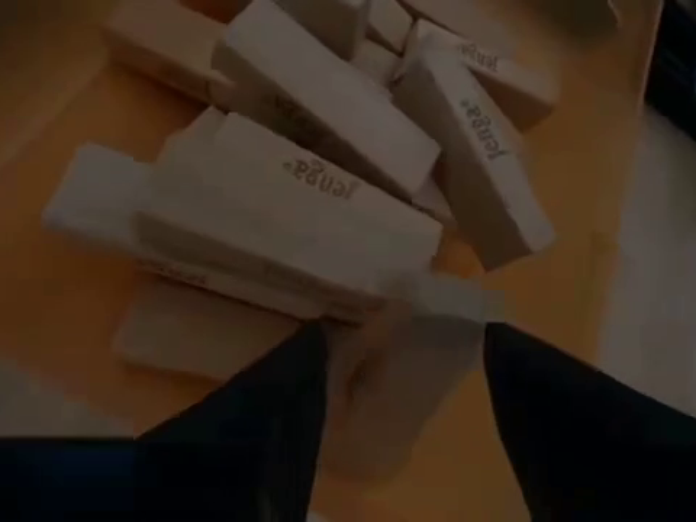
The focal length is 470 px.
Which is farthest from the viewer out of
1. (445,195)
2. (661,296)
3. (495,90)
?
(661,296)

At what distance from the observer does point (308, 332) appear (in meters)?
0.098

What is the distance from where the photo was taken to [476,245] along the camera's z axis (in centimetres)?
16.2

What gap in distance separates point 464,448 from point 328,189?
0.110m

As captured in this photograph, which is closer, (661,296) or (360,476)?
(360,476)

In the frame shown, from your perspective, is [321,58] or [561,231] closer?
[321,58]

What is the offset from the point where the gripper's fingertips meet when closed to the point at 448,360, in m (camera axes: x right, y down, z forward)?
(0.011, 0.005, 0.010)

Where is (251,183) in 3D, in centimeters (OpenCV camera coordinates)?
(-2.4, -2.0, 12.1)

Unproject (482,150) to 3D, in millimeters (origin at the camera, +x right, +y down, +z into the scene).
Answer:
(43, -35, 147)

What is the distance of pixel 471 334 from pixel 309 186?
0.058 metres

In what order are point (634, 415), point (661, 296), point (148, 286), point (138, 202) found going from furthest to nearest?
1. point (661, 296)
2. point (148, 286)
3. point (138, 202)
4. point (634, 415)

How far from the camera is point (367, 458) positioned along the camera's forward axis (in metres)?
0.139

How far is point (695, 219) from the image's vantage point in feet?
0.842

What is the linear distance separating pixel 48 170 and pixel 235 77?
0.218 feet

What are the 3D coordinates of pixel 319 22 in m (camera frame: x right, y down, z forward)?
(-0.010, -0.084, 0.166)

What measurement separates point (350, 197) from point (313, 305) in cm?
3.2

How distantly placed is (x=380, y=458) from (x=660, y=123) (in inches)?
10.32

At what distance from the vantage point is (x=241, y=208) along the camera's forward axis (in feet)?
0.390

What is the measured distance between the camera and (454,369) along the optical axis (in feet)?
0.394

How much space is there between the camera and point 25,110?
0.153 meters

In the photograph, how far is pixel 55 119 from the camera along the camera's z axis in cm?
15.7

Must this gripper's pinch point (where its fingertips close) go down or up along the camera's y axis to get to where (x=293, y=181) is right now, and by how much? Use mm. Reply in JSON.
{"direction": "up", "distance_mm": 41}

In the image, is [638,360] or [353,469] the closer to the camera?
[353,469]

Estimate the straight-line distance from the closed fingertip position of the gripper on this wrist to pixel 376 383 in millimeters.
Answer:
22

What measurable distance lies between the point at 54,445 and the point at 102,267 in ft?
0.415

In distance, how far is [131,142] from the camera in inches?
6.45

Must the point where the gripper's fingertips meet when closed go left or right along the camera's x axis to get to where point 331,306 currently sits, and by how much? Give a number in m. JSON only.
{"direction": "left", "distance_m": 0.019}
